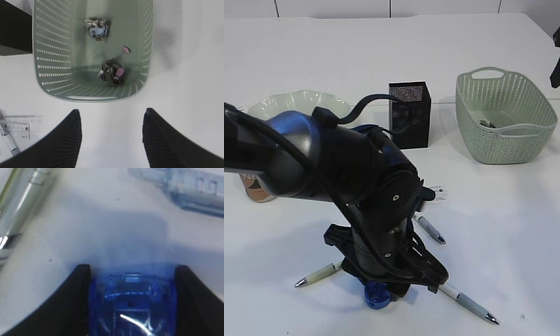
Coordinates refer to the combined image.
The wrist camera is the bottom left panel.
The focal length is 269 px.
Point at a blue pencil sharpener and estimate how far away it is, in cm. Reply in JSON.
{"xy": [132, 311], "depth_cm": 9.9}
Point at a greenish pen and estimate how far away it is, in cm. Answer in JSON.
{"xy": [23, 195], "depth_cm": 10.3}
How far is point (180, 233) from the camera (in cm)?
11.5
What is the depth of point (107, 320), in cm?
9.9
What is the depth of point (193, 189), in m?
0.101
